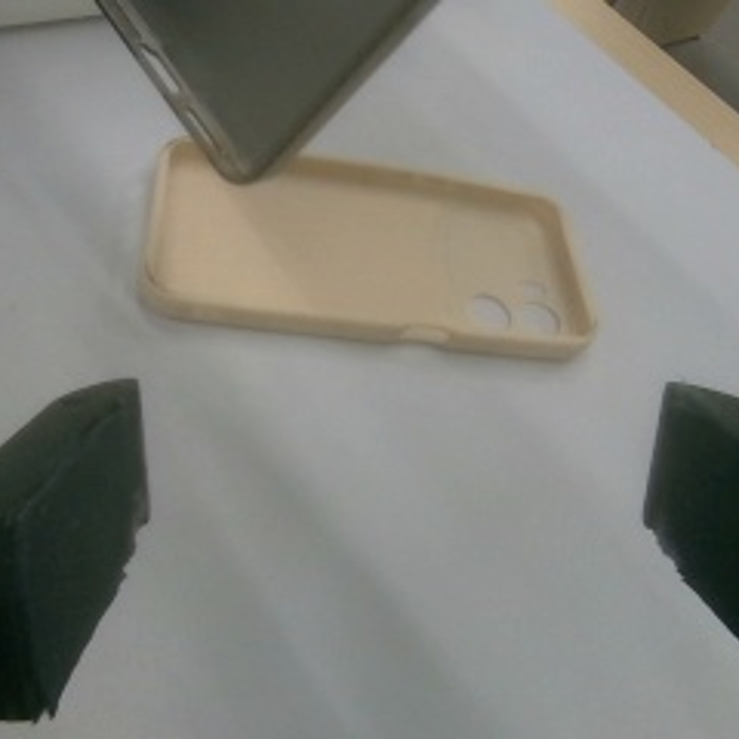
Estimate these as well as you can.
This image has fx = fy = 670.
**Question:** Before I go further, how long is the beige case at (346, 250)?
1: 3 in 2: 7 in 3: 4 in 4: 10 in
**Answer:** 2

